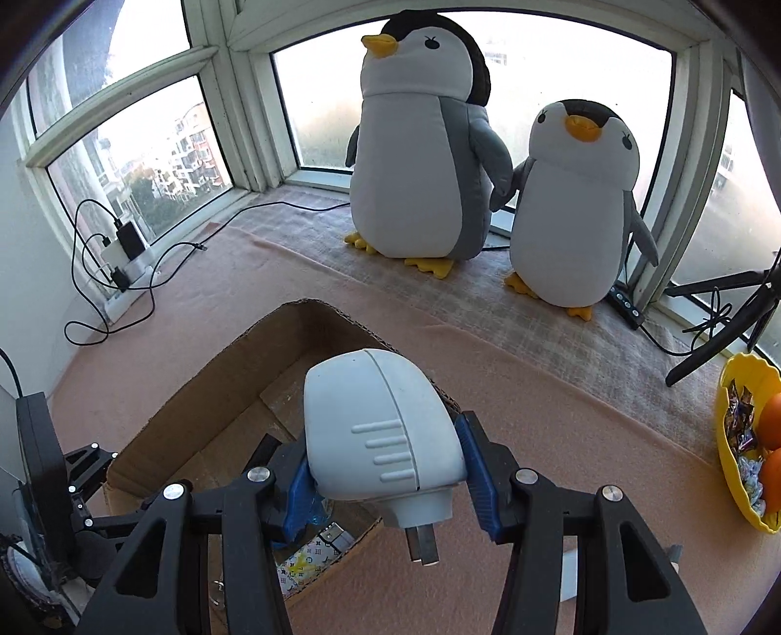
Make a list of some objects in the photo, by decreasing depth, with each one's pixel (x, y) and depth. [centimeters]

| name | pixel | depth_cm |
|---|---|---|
| black inline controller | [617, 297] | 27.5 |
| penguin plush toy | [425, 154] | 24.7 |
| brown cardboard box | [205, 435] | 22.2 |
| penguin plush toy | [576, 214] | 20.8 |

